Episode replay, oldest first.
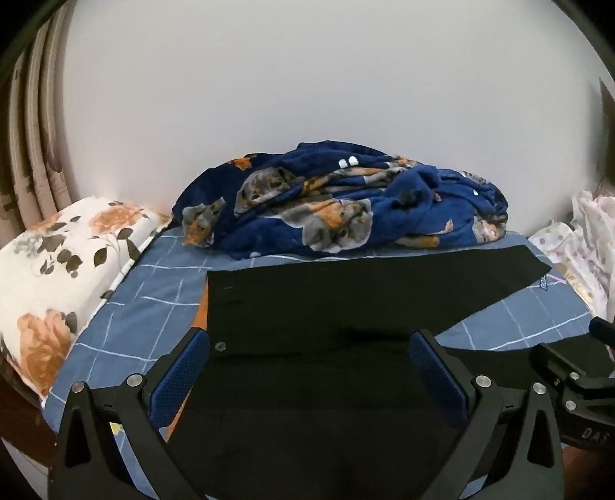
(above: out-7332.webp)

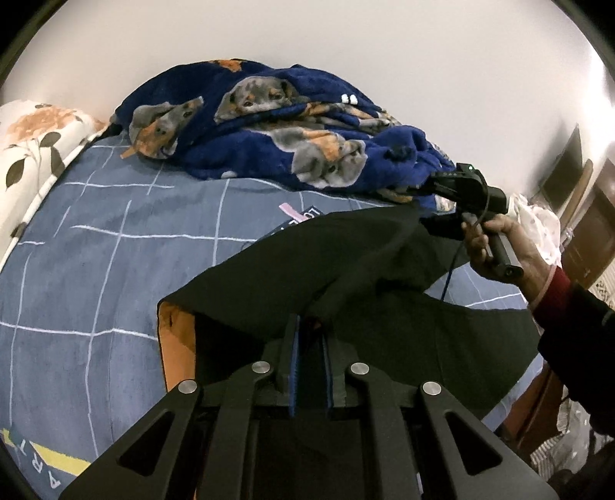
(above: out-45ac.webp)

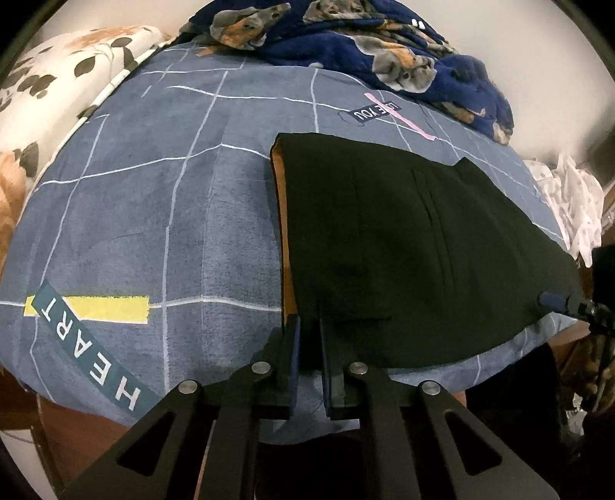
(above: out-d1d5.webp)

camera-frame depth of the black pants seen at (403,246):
0.15m
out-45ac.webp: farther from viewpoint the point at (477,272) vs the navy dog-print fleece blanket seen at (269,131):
the navy dog-print fleece blanket seen at (269,131)
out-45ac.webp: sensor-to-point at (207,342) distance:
0.17m
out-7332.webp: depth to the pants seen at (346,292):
0.37m
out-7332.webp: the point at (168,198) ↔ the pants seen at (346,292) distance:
0.60m
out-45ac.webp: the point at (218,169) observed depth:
0.32m
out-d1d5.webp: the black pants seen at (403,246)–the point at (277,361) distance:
0.11m
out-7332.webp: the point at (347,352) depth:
0.28m
